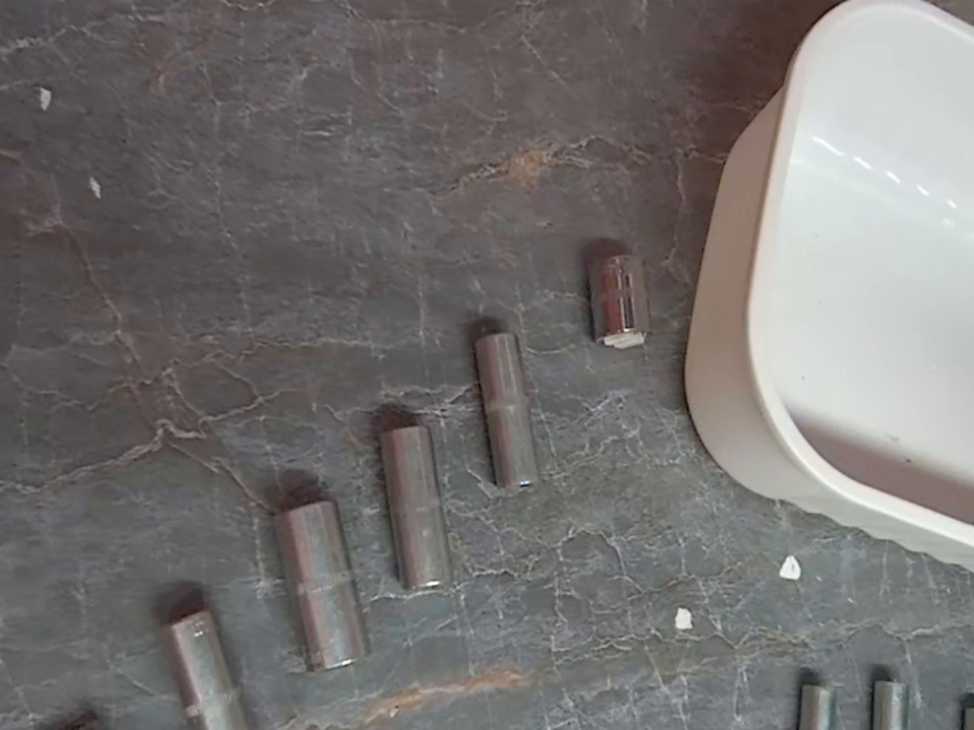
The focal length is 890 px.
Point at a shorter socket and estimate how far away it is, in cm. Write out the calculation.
Position in the image: (498, 352)
Edge pixels: (495, 332), (520, 487)
Size in the image = √((520 − 495)² + (487 − 332)²) = 157 px
Real size ≈ 4.9 cm
Distance = focal length × real size ÷ size in the image = 890 × 4.9 ÷ 157 = 27.8 cm
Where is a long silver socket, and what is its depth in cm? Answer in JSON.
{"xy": [313, 528], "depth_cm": 26.4}
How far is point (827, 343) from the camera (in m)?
0.35
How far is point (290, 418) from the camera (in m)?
0.28
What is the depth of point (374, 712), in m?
0.28
